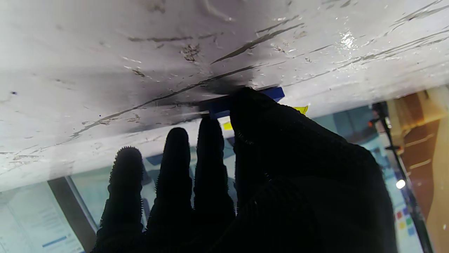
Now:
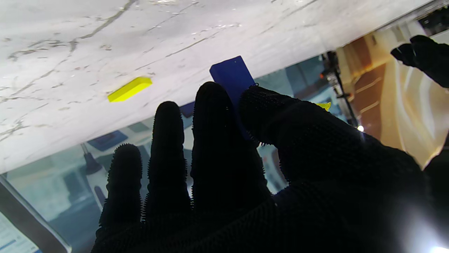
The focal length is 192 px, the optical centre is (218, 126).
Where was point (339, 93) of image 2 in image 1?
[387, 144]
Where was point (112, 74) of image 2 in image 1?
hidden
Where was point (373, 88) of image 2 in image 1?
[425, 144]
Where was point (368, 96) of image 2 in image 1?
[419, 152]
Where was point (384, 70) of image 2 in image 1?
[437, 127]
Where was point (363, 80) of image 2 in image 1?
[414, 135]
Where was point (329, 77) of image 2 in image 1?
[376, 125]
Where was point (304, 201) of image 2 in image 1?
on the gripper
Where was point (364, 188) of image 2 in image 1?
on the gripper
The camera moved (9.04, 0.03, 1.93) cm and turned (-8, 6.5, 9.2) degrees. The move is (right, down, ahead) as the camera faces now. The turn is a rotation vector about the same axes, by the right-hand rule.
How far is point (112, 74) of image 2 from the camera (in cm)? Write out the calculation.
In image 1: hidden, so can't triangulate
Depth by eye ≈ 14.9 cm
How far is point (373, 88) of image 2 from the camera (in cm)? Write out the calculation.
In image 1: (425, 144)
Lens distortion: too large to triangulate
Depth by eye ≈ 126.2 cm
